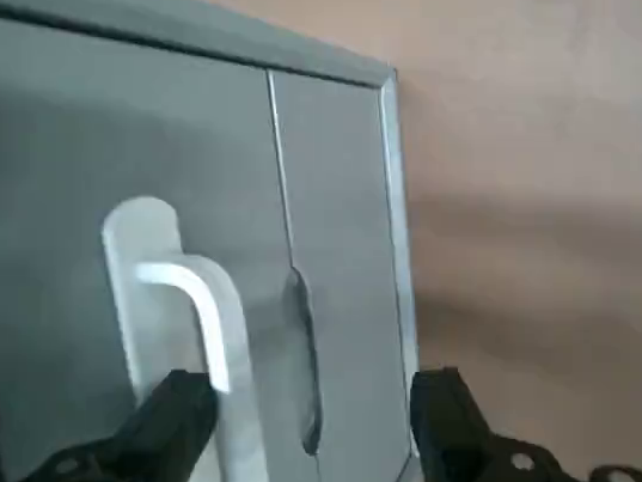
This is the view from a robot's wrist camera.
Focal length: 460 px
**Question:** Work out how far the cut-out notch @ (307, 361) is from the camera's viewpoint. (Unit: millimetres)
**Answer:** 255mm.

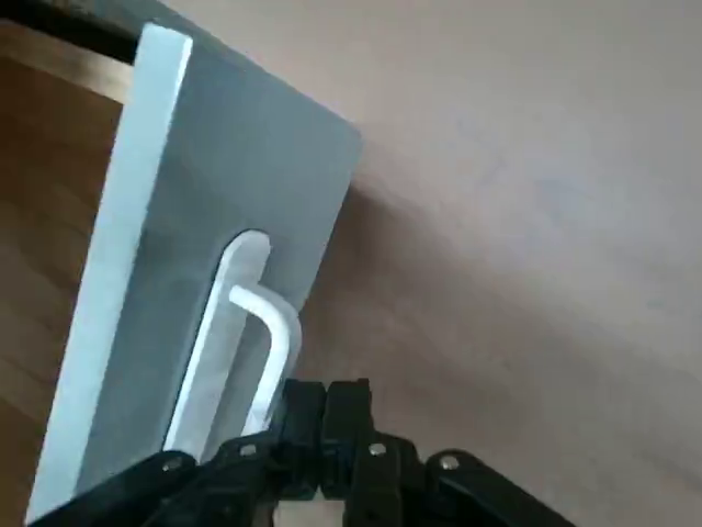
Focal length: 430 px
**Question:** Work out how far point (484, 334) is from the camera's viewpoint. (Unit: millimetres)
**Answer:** 386mm.

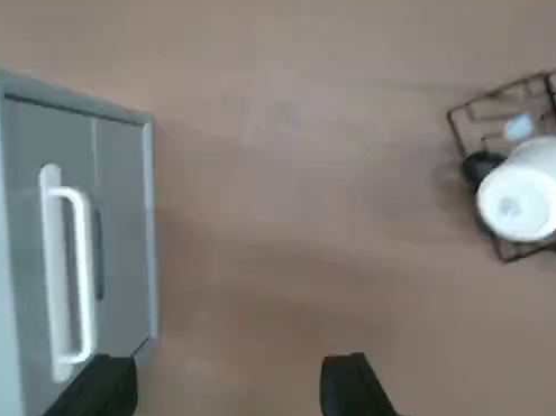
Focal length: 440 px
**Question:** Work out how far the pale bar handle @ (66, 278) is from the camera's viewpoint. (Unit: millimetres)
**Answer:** 400mm.

